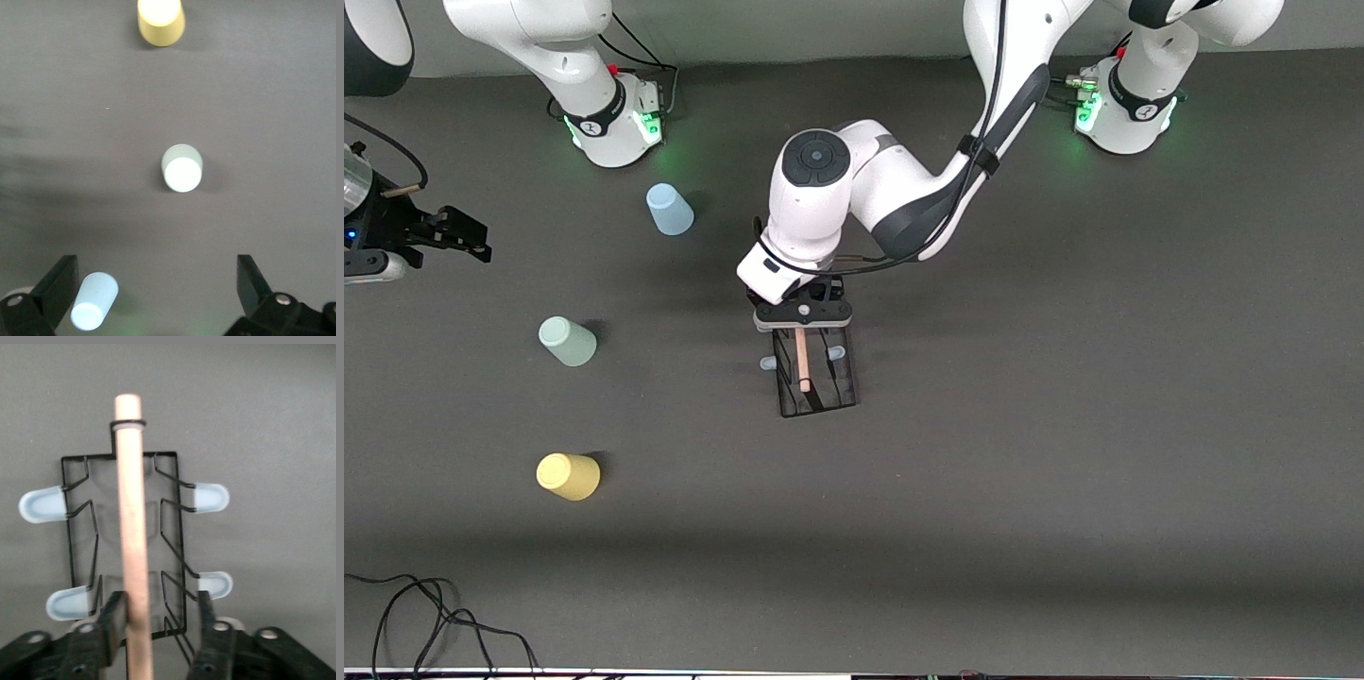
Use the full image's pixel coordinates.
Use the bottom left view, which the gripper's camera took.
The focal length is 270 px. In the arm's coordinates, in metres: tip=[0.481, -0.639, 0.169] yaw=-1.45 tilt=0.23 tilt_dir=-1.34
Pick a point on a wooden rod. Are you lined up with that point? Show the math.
Wooden rod: at (133, 540)
Where the gripper would land: (137, 557)
Offset right in the image ≈ -0.015 m
Offset up in the image ≈ 0.048 m
Image right, in the arm's axes = (cos(yaw), sin(yaw)) = (cos(-1.45), sin(-1.45)) = (0.121, -0.993)
Image up, in the arm's axes = (-sin(yaw), cos(yaw)) = (0.993, 0.121)
Move = offset right · image right + offset up · image up = -0.015 · (0.121, -0.993) + 0.048 · (0.993, 0.121) = (0.046, 0.021) m
Target = tip + move = (0.481, -0.639) + (0.046, 0.021) = (0.527, -0.618) m
Distance to move = √(0.046² + 0.021²) = 0.051 m
Lined up (within 0.02 m)? 0.051 ≥ 0.02, so no
